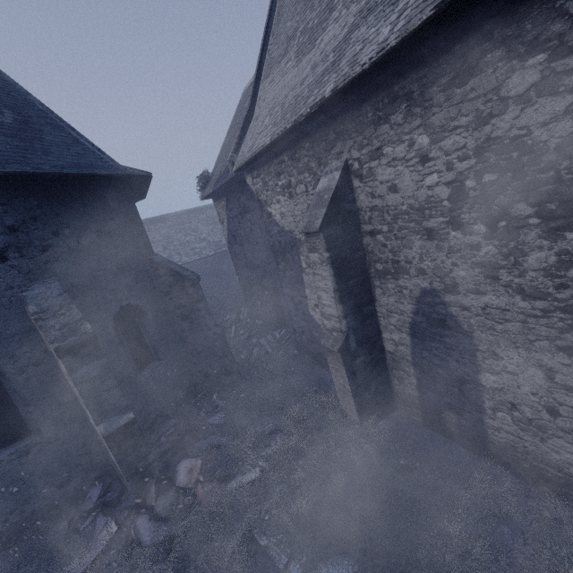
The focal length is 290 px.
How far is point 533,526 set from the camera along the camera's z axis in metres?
4.18

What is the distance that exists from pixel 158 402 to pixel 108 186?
19.7 feet

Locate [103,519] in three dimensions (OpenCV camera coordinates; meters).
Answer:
(-3.67, 4.67, 5.74)

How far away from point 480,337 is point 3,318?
8.62 meters

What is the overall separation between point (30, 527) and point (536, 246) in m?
10.4

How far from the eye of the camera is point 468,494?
450cm

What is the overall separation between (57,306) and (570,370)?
8397mm

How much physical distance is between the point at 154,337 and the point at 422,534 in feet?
24.1

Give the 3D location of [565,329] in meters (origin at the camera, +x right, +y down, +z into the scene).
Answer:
(3.47, 0.54, 3.56)

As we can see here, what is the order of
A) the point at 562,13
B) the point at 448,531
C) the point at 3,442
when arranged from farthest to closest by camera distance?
the point at 3,442, the point at 448,531, the point at 562,13

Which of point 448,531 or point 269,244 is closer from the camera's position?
point 448,531

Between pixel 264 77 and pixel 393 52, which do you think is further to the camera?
pixel 264 77

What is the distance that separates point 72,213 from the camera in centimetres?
668

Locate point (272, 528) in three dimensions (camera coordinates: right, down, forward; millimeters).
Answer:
(-232, 4052, 4793)

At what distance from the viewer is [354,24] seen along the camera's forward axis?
4867mm

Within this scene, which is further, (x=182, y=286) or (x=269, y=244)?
(x=269, y=244)

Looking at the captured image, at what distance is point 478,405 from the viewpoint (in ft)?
16.4

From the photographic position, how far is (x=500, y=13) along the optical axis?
3.07 metres

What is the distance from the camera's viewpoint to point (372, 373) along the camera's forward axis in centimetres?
651

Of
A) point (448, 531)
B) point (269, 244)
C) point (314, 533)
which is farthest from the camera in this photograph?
point (269, 244)

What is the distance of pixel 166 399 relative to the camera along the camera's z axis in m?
8.23

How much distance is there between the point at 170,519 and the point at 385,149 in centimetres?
783

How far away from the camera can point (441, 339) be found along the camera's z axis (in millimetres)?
5164
